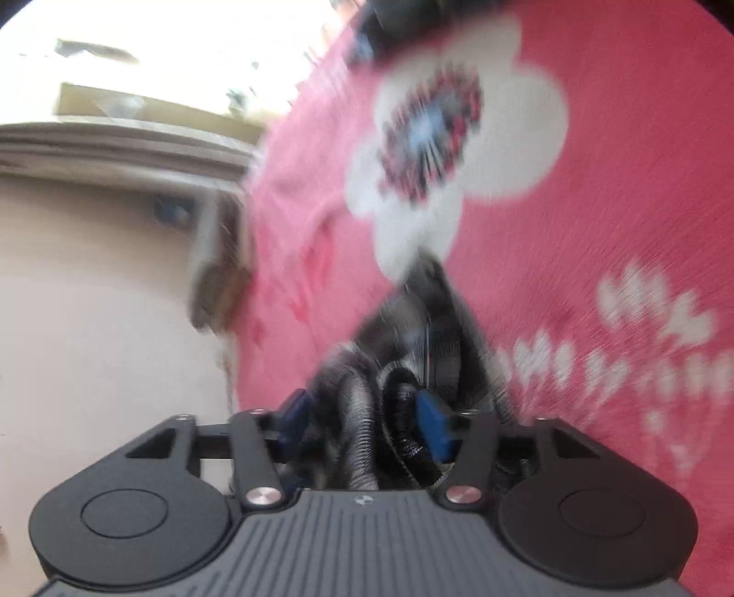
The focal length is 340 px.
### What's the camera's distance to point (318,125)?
It's about 442mm away.

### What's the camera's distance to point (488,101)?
It's about 193mm away.

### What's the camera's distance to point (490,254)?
It's about 182mm away.

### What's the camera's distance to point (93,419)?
It's about 908mm away.

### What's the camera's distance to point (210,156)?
It's about 1379mm away.

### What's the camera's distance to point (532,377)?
It's about 148mm away.

